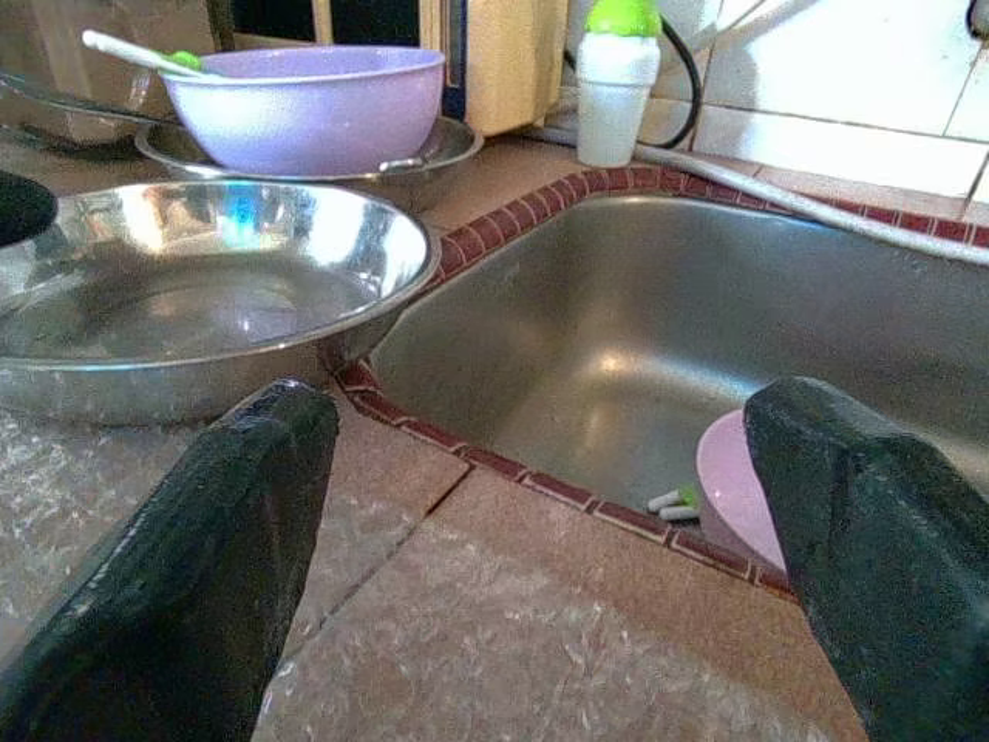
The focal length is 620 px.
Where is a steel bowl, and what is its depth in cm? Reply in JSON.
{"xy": [163, 300], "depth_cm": 23.3}
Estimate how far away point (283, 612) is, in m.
0.077
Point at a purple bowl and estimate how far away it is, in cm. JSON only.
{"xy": [314, 108], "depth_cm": 27.1}
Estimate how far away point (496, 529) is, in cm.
14.2
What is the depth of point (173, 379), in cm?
15.3
